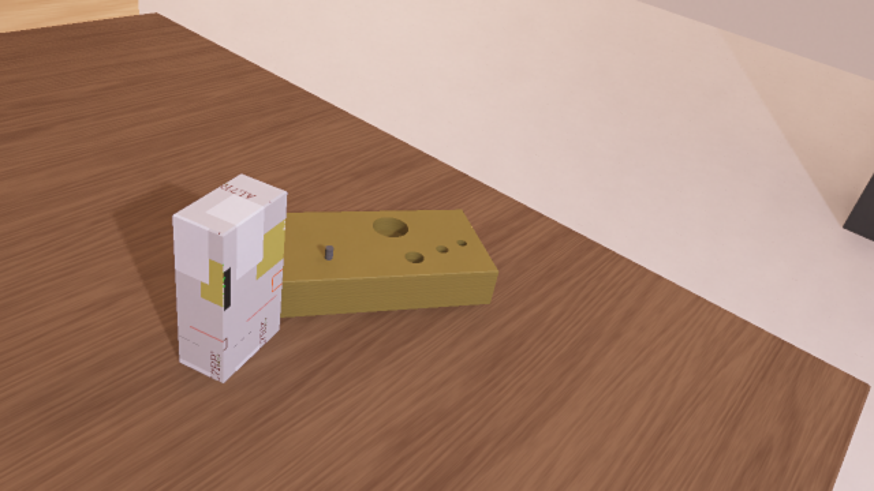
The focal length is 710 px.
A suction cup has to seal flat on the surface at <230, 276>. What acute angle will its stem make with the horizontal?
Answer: 0°
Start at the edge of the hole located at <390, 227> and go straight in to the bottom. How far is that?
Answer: 9 mm
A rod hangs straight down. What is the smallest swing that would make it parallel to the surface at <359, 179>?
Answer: 90°
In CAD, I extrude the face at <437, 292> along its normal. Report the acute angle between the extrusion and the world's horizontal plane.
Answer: 0°
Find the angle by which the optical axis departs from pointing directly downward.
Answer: 56°
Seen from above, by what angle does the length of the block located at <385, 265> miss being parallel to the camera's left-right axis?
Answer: 17°
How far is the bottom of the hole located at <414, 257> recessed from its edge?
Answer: 5 mm
